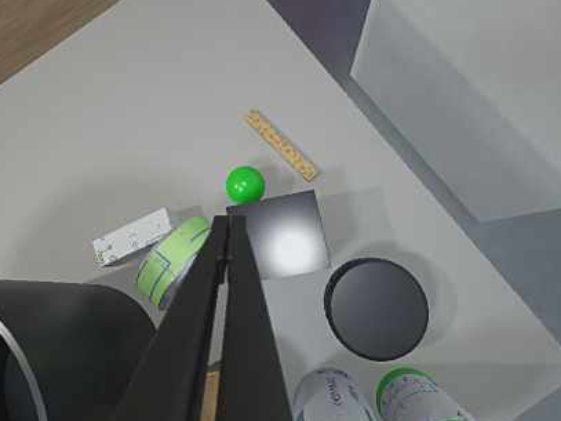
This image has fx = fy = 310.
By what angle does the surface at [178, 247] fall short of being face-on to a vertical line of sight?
Around 22°
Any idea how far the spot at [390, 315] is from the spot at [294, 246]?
Around 0.101 m
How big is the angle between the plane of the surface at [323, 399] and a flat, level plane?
Around 90°
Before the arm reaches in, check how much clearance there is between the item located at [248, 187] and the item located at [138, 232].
Around 0.061 m
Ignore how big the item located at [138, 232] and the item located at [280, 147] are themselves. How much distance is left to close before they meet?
Around 0.123 m
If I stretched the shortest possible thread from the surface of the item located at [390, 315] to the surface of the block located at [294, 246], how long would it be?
Around 0.010 m
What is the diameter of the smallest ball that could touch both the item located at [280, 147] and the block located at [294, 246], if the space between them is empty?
Around 0.021 m
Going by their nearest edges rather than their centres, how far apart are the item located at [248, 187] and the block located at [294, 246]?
Around 0.006 m
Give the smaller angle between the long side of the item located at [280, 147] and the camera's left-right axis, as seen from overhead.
Around 46°
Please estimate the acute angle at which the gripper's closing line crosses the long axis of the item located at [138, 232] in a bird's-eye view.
Around 23°
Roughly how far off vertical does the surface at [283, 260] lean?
Around 90°
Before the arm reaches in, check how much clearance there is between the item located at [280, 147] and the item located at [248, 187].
Around 0.033 m
